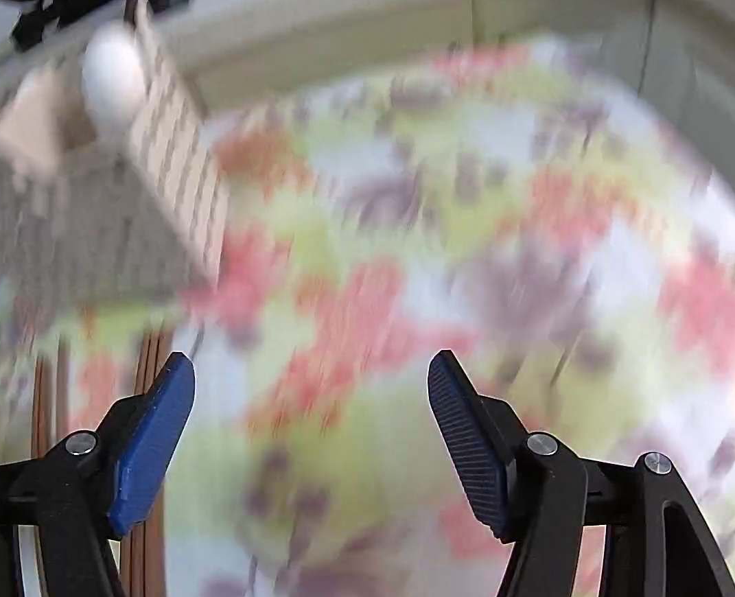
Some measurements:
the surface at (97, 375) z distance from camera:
0.209 m
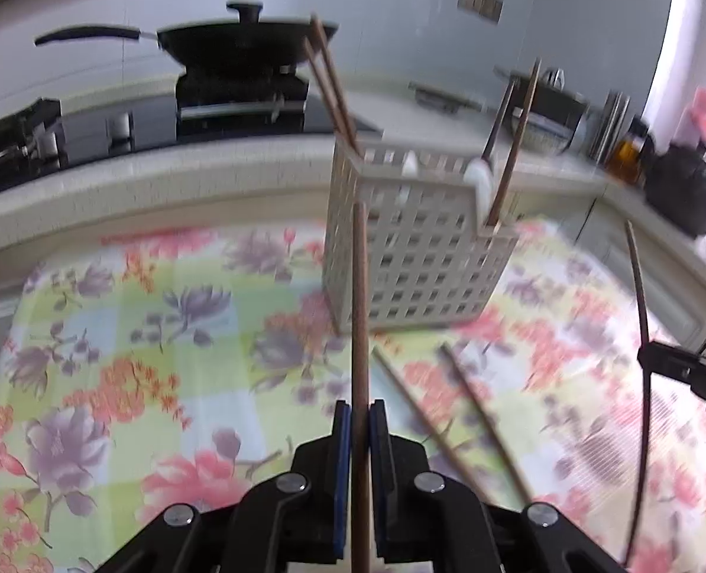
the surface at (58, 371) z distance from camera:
0.227 m
